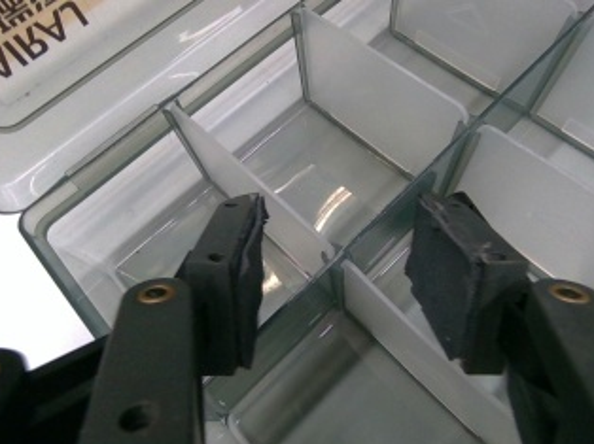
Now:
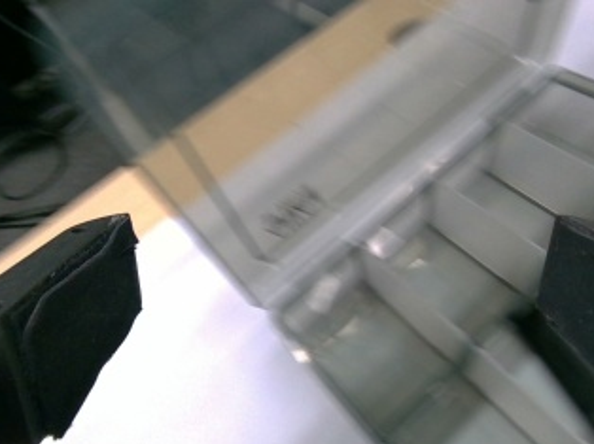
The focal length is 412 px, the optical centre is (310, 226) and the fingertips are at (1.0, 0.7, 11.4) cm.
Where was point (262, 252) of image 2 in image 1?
out of view
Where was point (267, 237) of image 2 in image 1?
out of view
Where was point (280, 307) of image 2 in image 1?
[27, 204]
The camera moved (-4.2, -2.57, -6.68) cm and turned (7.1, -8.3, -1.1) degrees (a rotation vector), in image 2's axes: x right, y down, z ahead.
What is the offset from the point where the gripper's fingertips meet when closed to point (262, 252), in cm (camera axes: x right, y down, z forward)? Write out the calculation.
In image 1: out of view, so can't triangulate
Depth by eye ≈ 16.7 cm
Right of the camera = (x - centre x) * depth / focal length = (262 - 310) * 16.7 / 412 = -1.9 cm
Down from the camera = (y - centre y) * depth / focal length = (252 - 226) * 16.7 / 412 = 1.1 cm
Offset = (right, down, depth) - fingertips = (-1.9, 1.1, 16.7) - (1.0, 0.7, 11.4) = (-2.9, 0.4, 5.3) cm
Between the fingers? no
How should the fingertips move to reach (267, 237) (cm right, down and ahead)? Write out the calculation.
In image 1: out of view, so can't triangulate
Depth by eye ≈ 16.4 cm
Right of the camera = (x - centre x) * depth / focal length = (267 - 310) * 16.4 / 412 = -1.7 cm
Down from the camera = (y - centre y) * depth / focal length = (237 - 226) * 16.4 / 412 = 0.4 cm
Offset = (right, down, depth) - fingertips = (-1.7, 0.4, 16.4) - (1.0, 0.7, 11.4) = (-2.7, -0.3, 5.0) cm
Between the fingers? no
